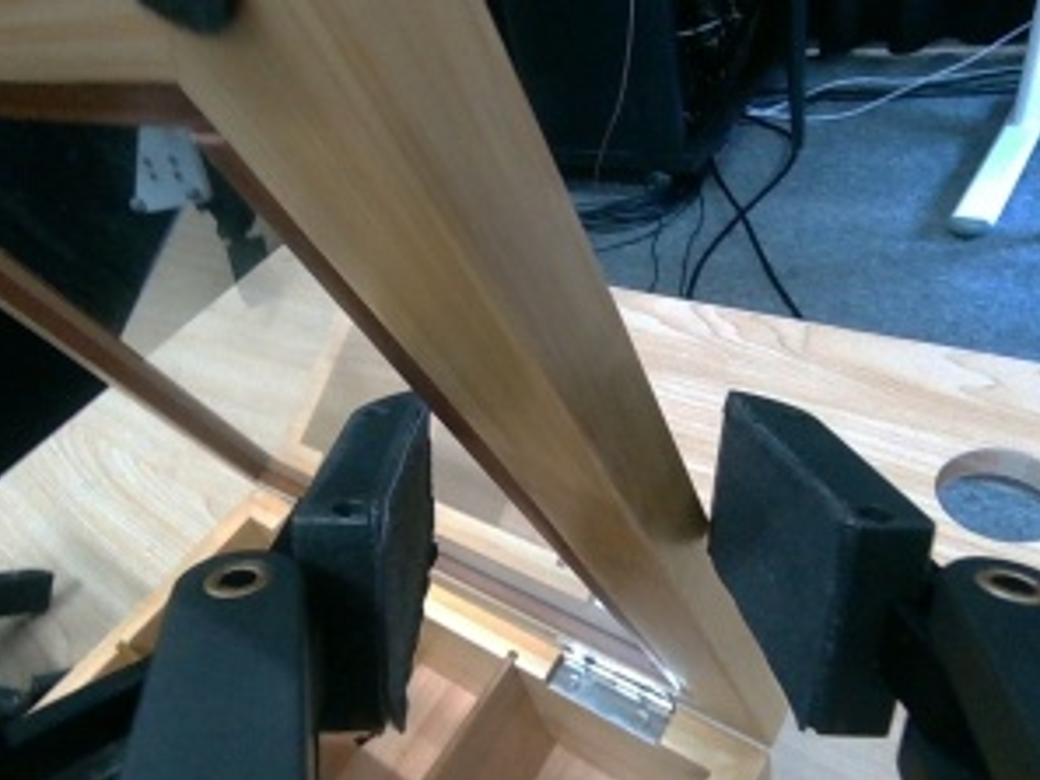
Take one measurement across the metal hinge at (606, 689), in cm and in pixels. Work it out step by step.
Physical span ≈ 3.6 cm
Edge pixels: (559, 665), (668, 720)
Span in pixels = √((668 − 559)² + (720 − 665)²) = 122 px
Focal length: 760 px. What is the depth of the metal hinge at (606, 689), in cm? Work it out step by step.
Depth = focal length × physical span / span in pixels = 760 × 3.6 / 122 = 22.4 cm
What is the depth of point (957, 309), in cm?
116.6
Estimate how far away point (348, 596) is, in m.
0.071
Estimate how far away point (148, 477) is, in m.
0.474
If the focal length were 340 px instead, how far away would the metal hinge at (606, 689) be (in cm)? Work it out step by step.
Depth = focal length × physical span / span in pixels = 340 × 3.6 / 122 = 10.0 cm
